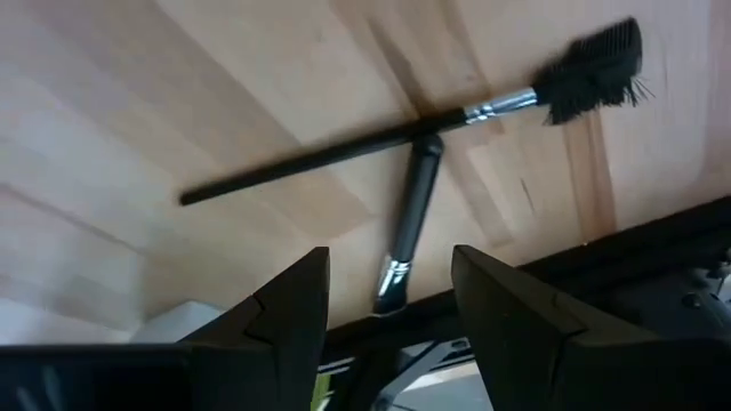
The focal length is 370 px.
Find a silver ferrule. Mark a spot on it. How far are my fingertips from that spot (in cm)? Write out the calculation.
Where the fingertips would meet: at (399, 267), depth ≈ 10.9 cm
Silver ferrule: at (519, 101), depth ≈ 11.3 cm
Ahead = object depth − fingertip depth = 11.3 − 10.9 = 0.4 cm
Right of the fingertips ≈ 3.7 cm
Down from the fingertips ≈ -5.0 cm
Distance = √(ahead² + right² + down²) = √(0.4² + 3.7² + (-5.0)²) = 6.2 cm
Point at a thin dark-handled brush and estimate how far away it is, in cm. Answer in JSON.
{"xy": [585, 81], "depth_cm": 10.6}
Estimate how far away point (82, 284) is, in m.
0.18
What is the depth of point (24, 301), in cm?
18.9
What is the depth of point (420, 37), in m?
0.10
